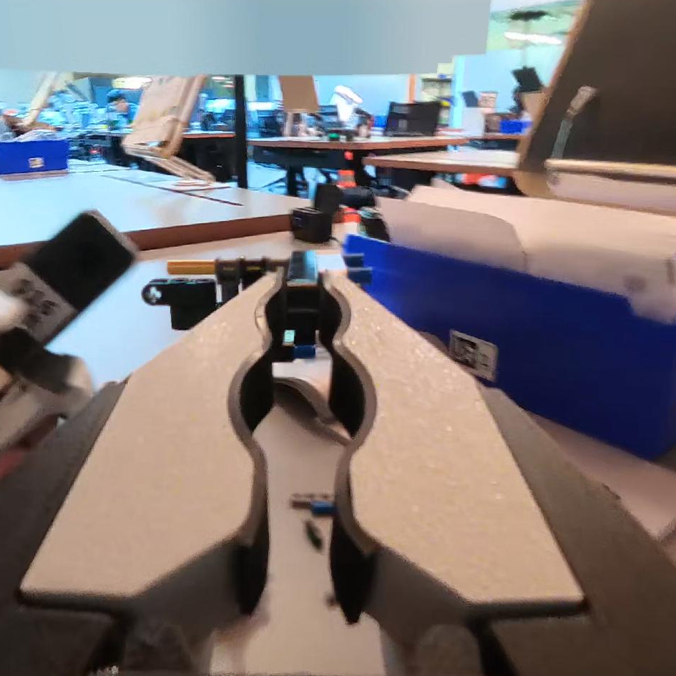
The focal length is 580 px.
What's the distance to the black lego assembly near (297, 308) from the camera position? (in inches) ~5.2 in
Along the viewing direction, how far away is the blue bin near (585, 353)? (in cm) ~36.4 cm
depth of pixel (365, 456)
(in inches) ~3.2 in
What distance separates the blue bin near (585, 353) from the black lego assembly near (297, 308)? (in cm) ~28.2 cm
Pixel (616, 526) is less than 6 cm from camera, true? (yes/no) no
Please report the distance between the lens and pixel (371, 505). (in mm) ~75 mm
